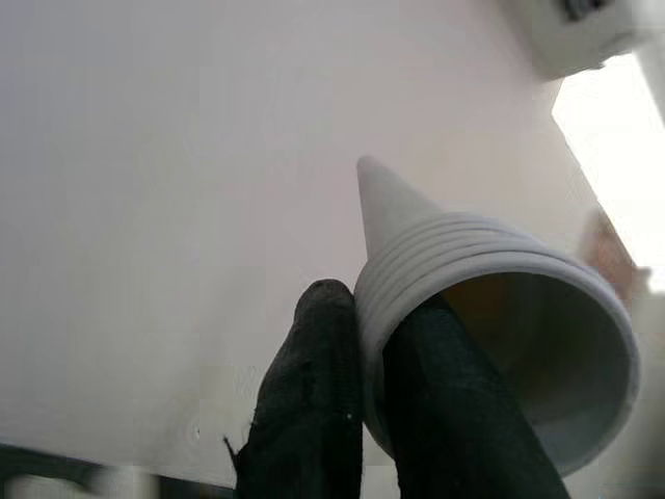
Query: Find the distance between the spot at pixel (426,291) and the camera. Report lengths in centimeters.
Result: 7 cm
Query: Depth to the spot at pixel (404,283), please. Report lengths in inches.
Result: 3 in
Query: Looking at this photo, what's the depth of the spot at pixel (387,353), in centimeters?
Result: 7 cm
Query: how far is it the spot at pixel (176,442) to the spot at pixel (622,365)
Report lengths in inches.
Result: 29 in
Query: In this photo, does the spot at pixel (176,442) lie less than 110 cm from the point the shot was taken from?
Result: yes
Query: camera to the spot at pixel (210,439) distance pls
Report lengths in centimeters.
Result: 71 cm
